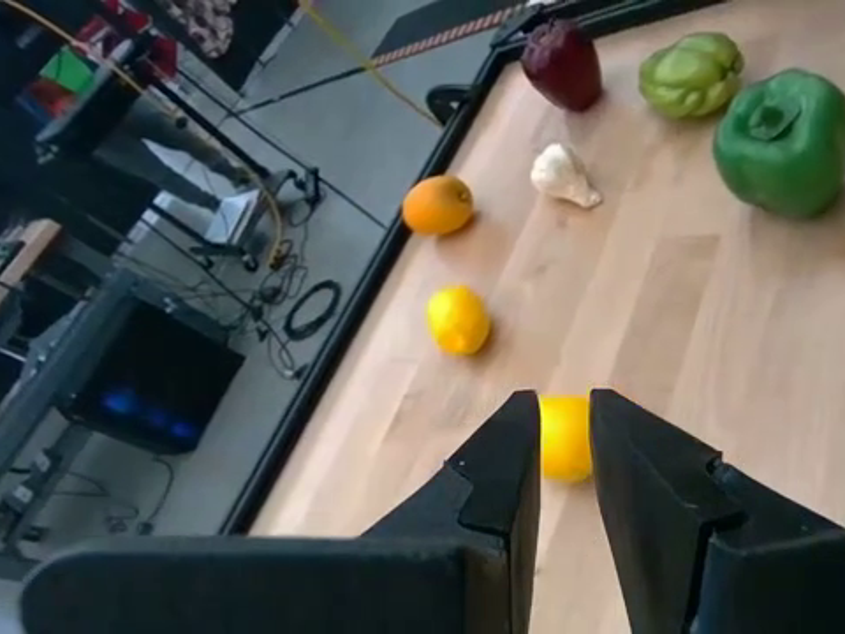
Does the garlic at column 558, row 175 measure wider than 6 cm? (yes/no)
No.

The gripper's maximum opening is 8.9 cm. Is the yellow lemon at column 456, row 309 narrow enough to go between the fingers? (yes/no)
Yes.

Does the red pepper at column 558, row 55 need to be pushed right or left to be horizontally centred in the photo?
Left.

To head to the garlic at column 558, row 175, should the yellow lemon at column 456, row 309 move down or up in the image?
Up.

